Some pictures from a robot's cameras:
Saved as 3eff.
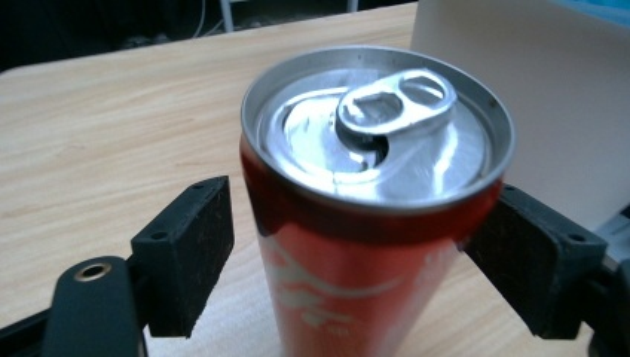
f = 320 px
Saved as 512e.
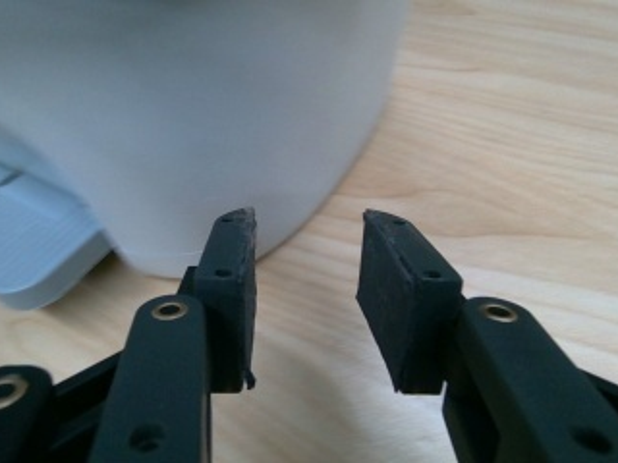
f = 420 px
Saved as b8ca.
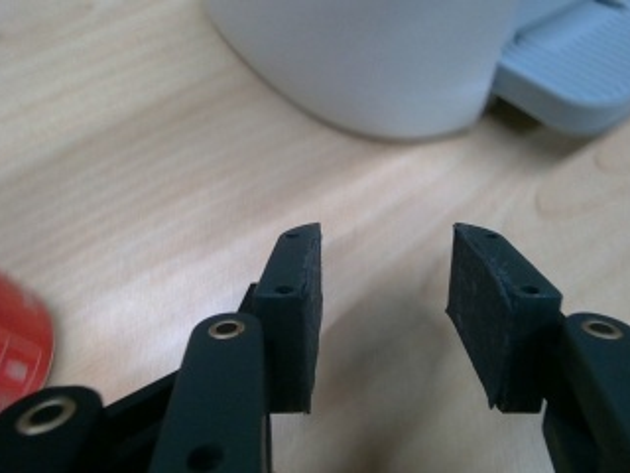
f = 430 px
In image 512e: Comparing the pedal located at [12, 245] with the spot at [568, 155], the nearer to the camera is the pedal located at [12, 245].
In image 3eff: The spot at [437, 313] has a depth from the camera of 0.227 m.
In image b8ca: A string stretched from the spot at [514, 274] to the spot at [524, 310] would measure 0.009 m.
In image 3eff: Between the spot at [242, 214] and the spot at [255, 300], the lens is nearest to the spot at [255, 300].
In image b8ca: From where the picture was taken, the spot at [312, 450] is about 0.126 m away.
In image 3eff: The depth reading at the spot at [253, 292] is 0.231 m.
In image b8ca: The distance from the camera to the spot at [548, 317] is 0.073 m.
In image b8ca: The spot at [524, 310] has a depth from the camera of 0.072 m.
